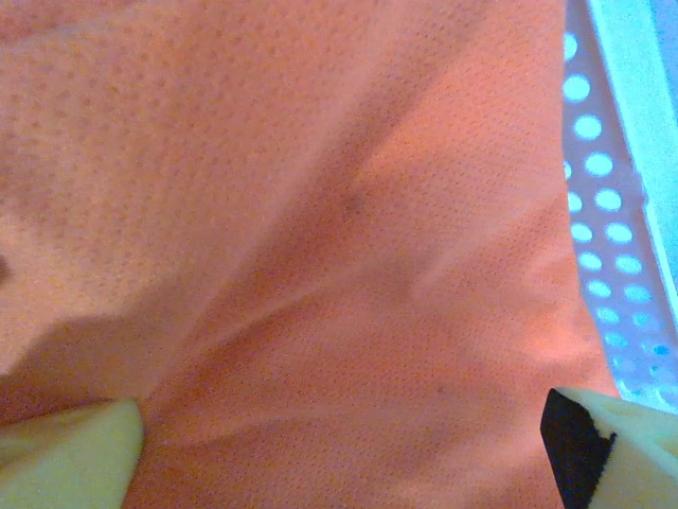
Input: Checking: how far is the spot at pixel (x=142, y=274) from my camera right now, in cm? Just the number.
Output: 7.3
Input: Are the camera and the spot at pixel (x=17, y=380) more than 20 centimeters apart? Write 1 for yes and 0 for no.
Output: 0
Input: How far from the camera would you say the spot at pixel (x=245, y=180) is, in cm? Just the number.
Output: 7.4
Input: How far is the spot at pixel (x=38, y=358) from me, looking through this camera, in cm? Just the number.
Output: 7.5
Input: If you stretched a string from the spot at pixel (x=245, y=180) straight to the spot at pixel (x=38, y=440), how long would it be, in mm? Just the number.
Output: 58
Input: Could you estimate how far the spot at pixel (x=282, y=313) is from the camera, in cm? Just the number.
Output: 9.7
